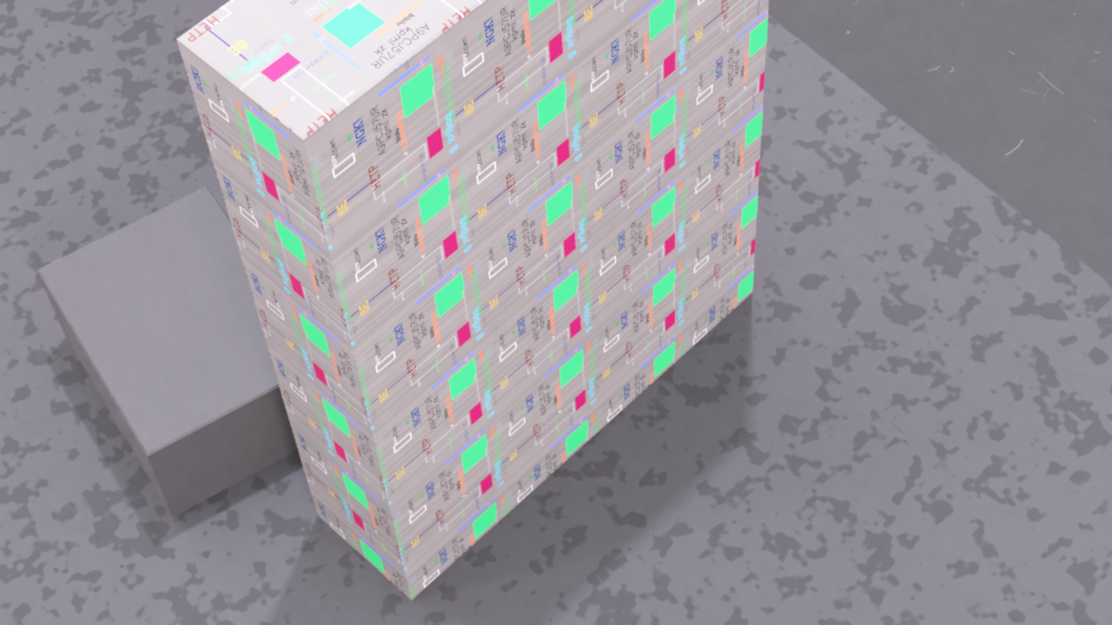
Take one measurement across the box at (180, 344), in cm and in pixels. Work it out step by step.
True span: about 11.7 cm
Edges: (122, 227), (247, 476)
Span in pixels = sqrt((247 - 122)^2 + (476 - 227)^2) = 279 px
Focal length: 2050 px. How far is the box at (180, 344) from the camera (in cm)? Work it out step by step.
Distance = focal length * true span / span in pixels = 2050 * 11.7 / 279 = 86.0 cm
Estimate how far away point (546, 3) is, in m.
0.623
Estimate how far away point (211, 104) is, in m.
0.608
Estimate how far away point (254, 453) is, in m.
0.832
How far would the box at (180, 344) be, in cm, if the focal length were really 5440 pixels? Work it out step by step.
Distance = focal length * true span / span in pixels = 5440 * 11.7 / 279 = 228.1 cm
